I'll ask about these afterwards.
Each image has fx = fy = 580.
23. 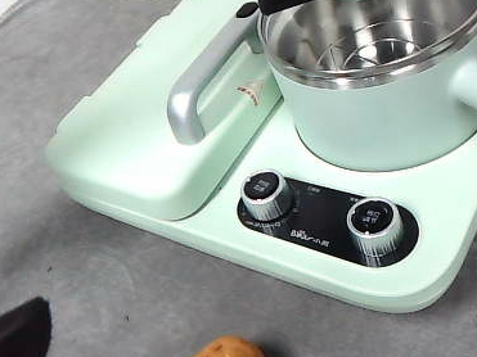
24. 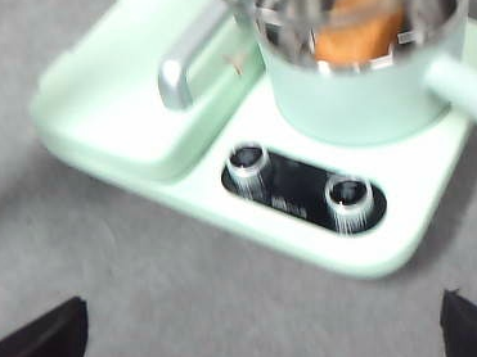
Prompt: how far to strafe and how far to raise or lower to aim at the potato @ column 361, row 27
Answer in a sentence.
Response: The sideways and vertical offset from the gripper's axis to the potato @ column 361, row 27 is 7.0 cm right and 2.1 cm up.

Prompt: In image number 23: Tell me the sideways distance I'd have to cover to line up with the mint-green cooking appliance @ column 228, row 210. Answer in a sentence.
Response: Centering the tool tip on the mint-green cooking appliance @ column 228, row 210 calls for a sideways translation of 2.7 cm left.

